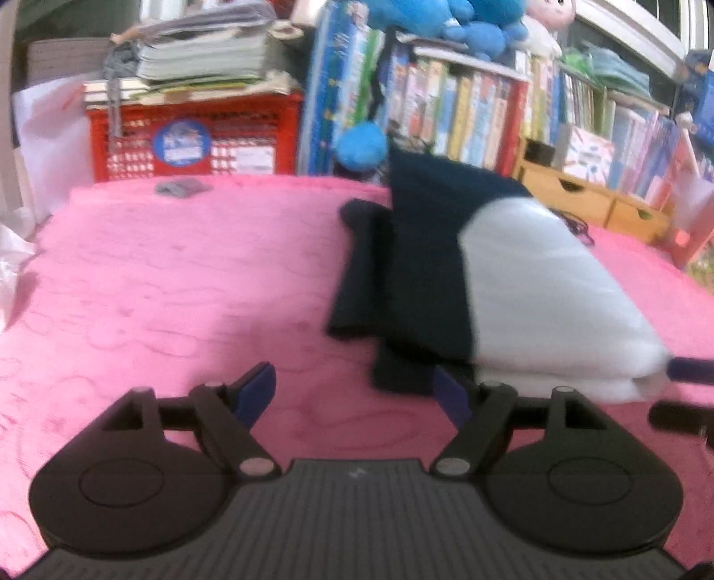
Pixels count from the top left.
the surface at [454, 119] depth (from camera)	48.5 cm
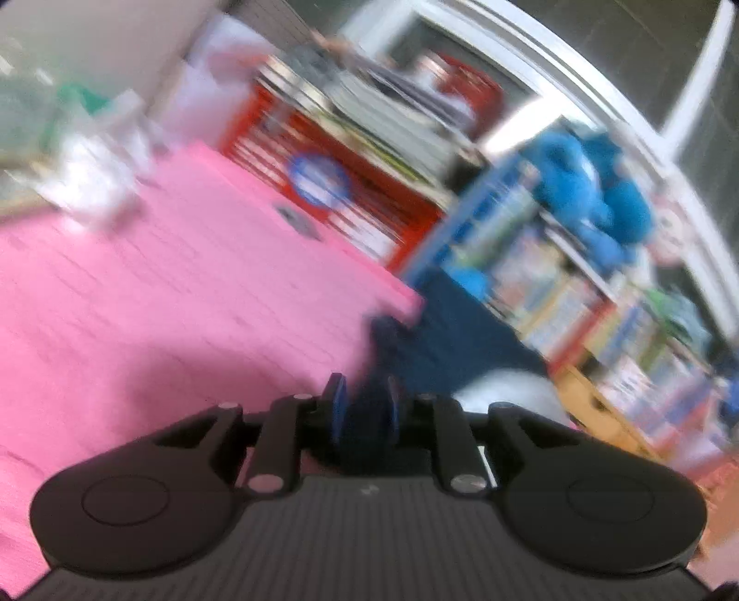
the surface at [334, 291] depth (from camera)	37.0 cm
